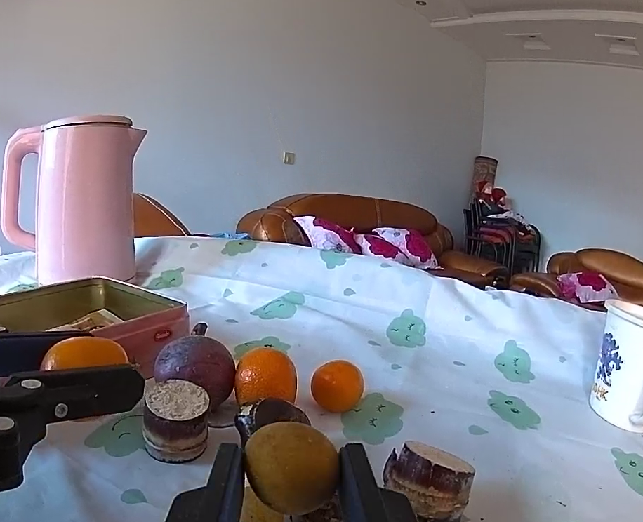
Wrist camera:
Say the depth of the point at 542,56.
3.82 meters or so.
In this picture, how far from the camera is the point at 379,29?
The camera is 3.47 meters from the point at 379,29.
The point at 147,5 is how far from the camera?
Around 2.28 meters.
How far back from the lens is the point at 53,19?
The depth is 1.93 meters.
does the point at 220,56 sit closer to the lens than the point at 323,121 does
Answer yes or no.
yes
